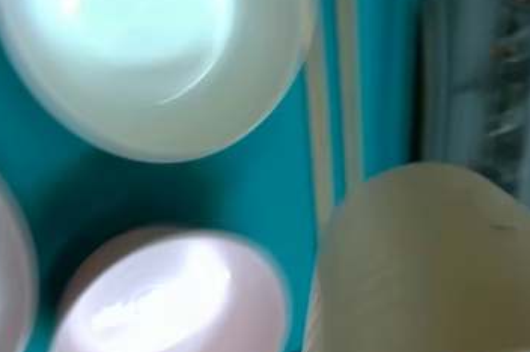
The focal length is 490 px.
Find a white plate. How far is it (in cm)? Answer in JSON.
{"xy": [157, 50], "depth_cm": 22.3}
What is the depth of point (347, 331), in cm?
8.3
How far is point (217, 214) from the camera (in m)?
0.27
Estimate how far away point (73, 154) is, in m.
0.22
